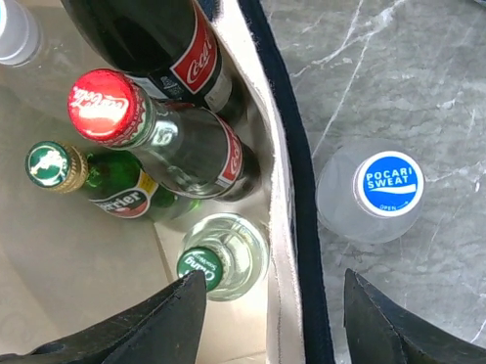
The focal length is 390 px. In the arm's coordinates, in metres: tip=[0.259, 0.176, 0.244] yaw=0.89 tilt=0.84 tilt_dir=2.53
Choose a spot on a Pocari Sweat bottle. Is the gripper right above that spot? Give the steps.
Pocari Sweat bottle: pixel (371, 183)
Going straight down, the gripper lands at: (272, 280)
Gap right in the image ≈ 0.041 m
Gap up in the image ≈ 0.040 m
Image right, in the arm's axes = (cos(yaw), sin(yaw)) = (cos(0.89), sin(0.89)) = (0.629, 0.777)
Image up, in the arm's axes = (-sin(yaw), cos(yaw)) = (-0.777, 0.629)
Move = gap right × image right + gap up × image up = 0.041 × (0.629, 0.777) + 0.040 × (-0.777, 0.629) = (-0.005, 0.057) m
Goal = tip + move = (0.259, 0.176) + (-0.005, 0.057) = (0.254, 0.233) m
Distance to move = √((-0.005)² + 0.057²) = 0.057 m
Lined up (within 0.02 m)? 0.057 ≥ 0.02, so no
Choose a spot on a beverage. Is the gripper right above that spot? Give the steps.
Beverage: pixel (225, 247)
Going straight down, the gripper lands at: (272, 280)
Gap right in the image ≈ -0.040 m
Gap up in the image ≈ 0.007 m
Image right, in the arm's axes = (cos(yaw), sin(yaw)) = (cos(0.89), sin(0.89)) = (0.629, 0.777)
Image up, in the arm's axes = (-sin(yaw), cos(yaw)) = (-0.777, 0.629)
Move = gap right × image right + gap up × image up = -0.040 × (0.629, 0.777) + 0.007 × (-0.777, 0.629) = (-0.031, -0.027) m
Goal = tip + move = (0.259, 0.176) + (-0.031, -0.027) = (0.228, 0.149) m
Distance to move = √((-0.031)² + (-0.027)²) = 0.041 m
Lined up (within 0.02 m)? 0.041 ≥ 0.02, so no
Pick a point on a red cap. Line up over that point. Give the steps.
Red cap: pixel (106, 102)
Going straight down, the gripper lands at: (272, 280)
Gap right in the image ≈ -0.058 m
Gap up in the image ≈ 0.067 m
Image right, in the arm's axes = (cos(yaw), sin(yaw)) = (cos(0.89), sin(0.89)) = (0.629, 0.777)
Image up, in the arm's axes = (-sin(yaw), cos(yaw)) = (-0.777, 0.629)
Move = gap right × image right + gap up × image up = -0.058 × (0.629, 0.777) + 0.067 × (-0.777, 0.629) = (-0.089, -0.003) m
Goal = tip + move = (0.259, 0.176) + (-0.089, -0.003) = (0.170, 0.173) m
Distance to move = √((-0.089)² + (-0.003)²) = 0.089 m
Lined up before moving (within 0.02 m)? 0.089 ≥ 0.02, so no
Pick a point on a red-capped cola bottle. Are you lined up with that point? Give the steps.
Red-capped cola bottle: pixel (159, 41)
Going straight down, the gripper lands at: (272, 280)
Gap right in the image ≈ -0.063 m
Gap up in the image ≈ 0.116 m
Image right, in the arm's axes = (cos(yaw), sin(yaw)) = (cos(0.89), sin(0.89)) = (0.629, 0.777)
Image up, in the arm's axes = (-sin(yaw), cos(yaw)) = (-0.777, 0.629)
Move = gap right × image right + gap up × image up = -0.063 × (0.629, 0.777) + 0.116 × (-0.777, 0.629) = (-0.130, 0.024) m
Goal = tip + move = (0.259, 0.176) + (-0.130, 0.024) = (0.129, 0.200) m
Distance to move = √((-0.130)² + 0.024²) = 0.132 m
Lined up (within 0.02 m)? 0.132 ≥ 0.02, so no
